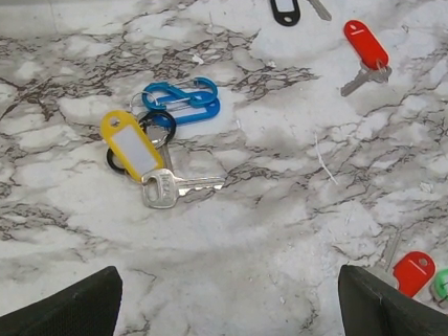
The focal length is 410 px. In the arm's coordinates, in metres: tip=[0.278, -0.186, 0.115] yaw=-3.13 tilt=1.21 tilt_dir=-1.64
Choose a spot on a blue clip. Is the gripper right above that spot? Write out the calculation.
Blue clip: at (181, 99)
Going straight down, the gripper lands at: (200, 310)
Offset right in the image ~ -0.018 m
Offset up in the image ~ 0.138 m
Image right, in the arm's axes = (cos(yaw), sin(yaw)) = (cos(-3.13), sin(-3.13)) = (-1.000, -0.012)
Image up, in the arm's axes = (-sin(yaw), cos(yaw)) = (0.012, -1.000)
Move = offset right * image right + offset up * image up = -0.018 * (-1.000, -0.012) + 0.138 * (0.012, -1.000) = (0.020, -0.138) m
Goal = tip + move = (0.278, -0.186) + (0.020, -0.138) = (0.298, -0.324) m
Distance to move = sqrt(0.020**2 + (-0.138)**2) = 0.139 m
Lined up (within 0.02 m)? 0.139 >= 0.02, so no
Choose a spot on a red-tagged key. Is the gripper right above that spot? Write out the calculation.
Red-tagged key: at (365, 43)
Going straight down, the gripper lands at: (200, 310)
Offset right in the image ~ 0.124 m
Offset up in the image ~ 0.213 m
Image right, in the arm's axes = (cos(yaw), sin(yaw)) = (cos(-3.13), sin(-3.13)) = (-1.000, -0.012)
Image up, in the arm's axes = (-sin(yaw), cos(yaw)) = (0.012, -1.000)
Move = offset right * image right + offset up * image up = 0.124 * (-1.000, -0.012) + 0.213 * (0.012, -1.000) = (-0.121, -0.214) m
Goal = tip + move = (0.278, -0.186) + (-0.121, -0.214) = (0.157, -0.400) m
Distance to move = sqrt((-0.121)**2 + (-0.214)**2) = 0.246 m
Lined up (within 0.02 m)? 0.246 >= 0.02, so no
